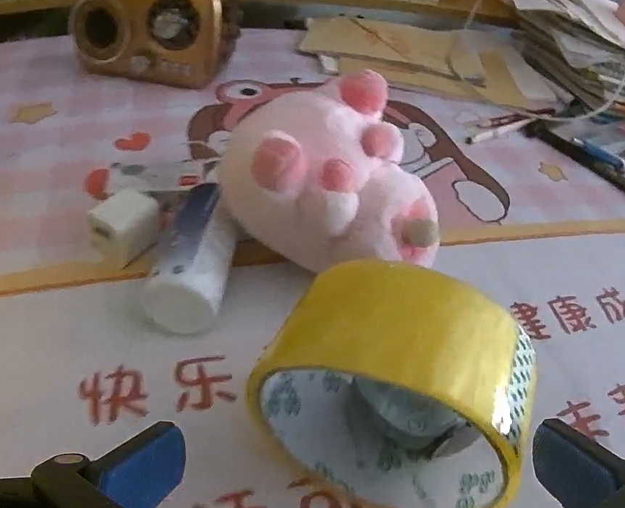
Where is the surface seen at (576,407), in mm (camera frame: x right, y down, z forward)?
(122, 70, 223)

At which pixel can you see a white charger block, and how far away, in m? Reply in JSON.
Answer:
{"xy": [126, 224], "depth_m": 0.242}

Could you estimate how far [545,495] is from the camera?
0.188 m

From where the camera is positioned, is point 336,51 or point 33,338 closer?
point 33,338

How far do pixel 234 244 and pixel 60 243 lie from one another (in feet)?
0.320

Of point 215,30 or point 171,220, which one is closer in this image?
point 171,220

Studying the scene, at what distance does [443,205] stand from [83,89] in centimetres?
29.3

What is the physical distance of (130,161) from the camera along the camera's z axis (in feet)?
1.066

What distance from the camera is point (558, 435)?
11.7 cm

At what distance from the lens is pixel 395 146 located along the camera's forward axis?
236 mm

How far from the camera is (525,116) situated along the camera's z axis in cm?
45.0

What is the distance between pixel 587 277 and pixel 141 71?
1.158 ft

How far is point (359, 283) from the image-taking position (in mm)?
158

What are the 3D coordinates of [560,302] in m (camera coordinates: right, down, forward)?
(0.137, 0.026, 0.276)

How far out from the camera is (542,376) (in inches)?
9.25

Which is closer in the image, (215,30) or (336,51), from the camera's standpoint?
(215,30)

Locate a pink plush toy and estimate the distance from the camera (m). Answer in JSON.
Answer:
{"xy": [324, 193], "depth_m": 0.216}

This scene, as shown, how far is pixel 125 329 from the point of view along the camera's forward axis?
0.743 feet

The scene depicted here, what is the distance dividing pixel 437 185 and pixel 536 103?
222 mm

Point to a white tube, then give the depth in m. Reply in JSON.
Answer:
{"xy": [188, 273], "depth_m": 0.212}

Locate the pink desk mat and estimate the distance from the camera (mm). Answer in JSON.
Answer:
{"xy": [21, 375], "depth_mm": 201}

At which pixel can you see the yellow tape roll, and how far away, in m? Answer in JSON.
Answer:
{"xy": [394, 375], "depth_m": 0.131}
